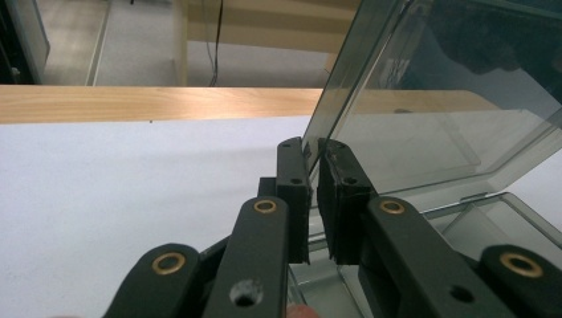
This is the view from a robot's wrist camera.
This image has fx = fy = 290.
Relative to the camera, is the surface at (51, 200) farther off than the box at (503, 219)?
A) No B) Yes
A

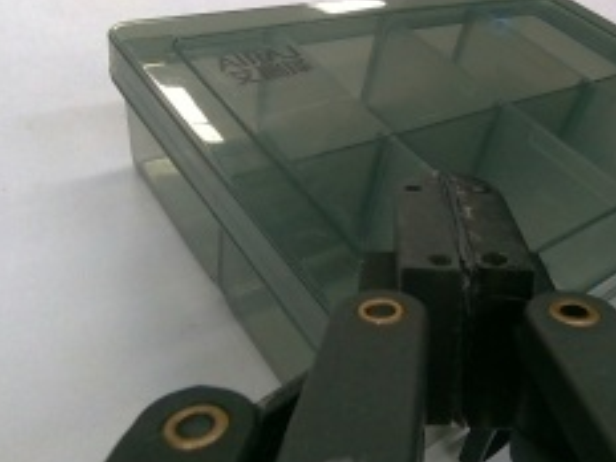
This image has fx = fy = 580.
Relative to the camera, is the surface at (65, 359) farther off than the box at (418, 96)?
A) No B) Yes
A

